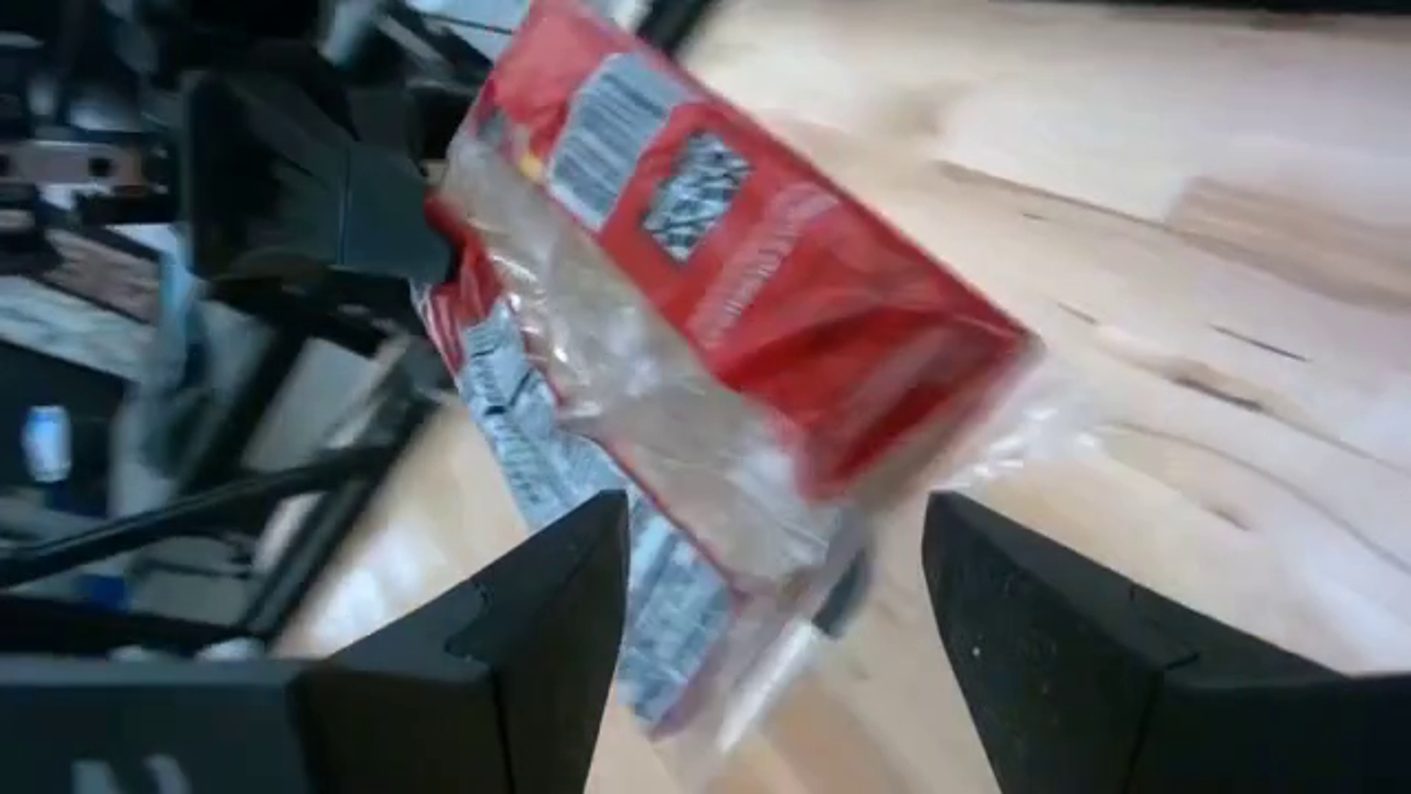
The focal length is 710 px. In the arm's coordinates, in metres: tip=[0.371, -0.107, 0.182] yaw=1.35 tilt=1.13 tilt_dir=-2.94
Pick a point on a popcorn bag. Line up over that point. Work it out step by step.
Popcorn bag: pixel (722, 356)
Spot straight below the gripper: (1131, 717)
Error right in the picture ≈ -0.013 m
Error up in the picture ≈ 0.040 m
Picture right, in the arm's axes = (cos(yaw), sin(yaw)) = (cos(1.35), sin(1.35)) = (0.219, 0.976)
Picture up, in the arm's axes = (-sin(yaw), cos(yaw)) = (-0.976, 0.219)
Move = error right × picture right + error up × picture up = -0.013 × (0.219, 0.976) + 0.040 × (-0.976, 0.219) = (-0.042, -0.004) m
Goal = tip + move = (0.371, -0.107) + (-0.042, -0.004) = (0.329, -0.111) m
Distance to move = √((-0.042)² + (-0.004)²) = 0.042 m
Already lined up (within 0.02 m)? 0.042 ≥ 0.02, so no
